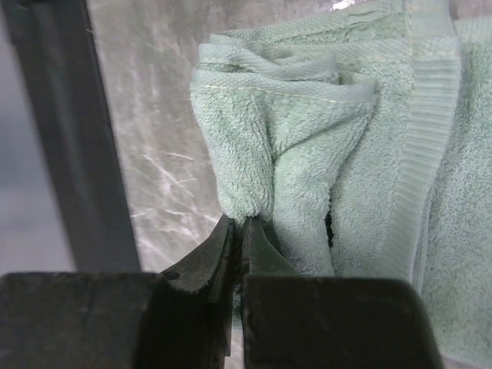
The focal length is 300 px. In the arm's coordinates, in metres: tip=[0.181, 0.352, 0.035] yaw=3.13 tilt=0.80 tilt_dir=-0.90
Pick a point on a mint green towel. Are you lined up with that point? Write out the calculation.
Mint green towel: pixel (350, 111)
Where the gripper would land if lowered straight down: (267, 205)
Offset right in the picture ~ 0.048 m
Offset up in the picture ~ 0.054 m
Picture right, in the arm's axes = (cos(yaw), sin(yaw)) = (cos(3.13), sin(3.13)) = (-1.000, 0.012)
Picture up, in the arm's axes = (-sin(yaw), cos(yaw)) = (-0.012, -1.000)
Move = offset right * picture right + offset up * picture up = 0.048 * (-1.000, 0.012) + 0.054 * (-0.012, -1.000) = (-0.049, -0.053) m
New position = tip + move = (0.181, 0.352) + (-0.049, -0.053) = (0.132, 0.299) m
Distance to move = sqrt((-0.049)**2 + (-0.053)**2) = 0.072 m
Lined up (within 0.02 m)? 0.072 >= 0.02, so no
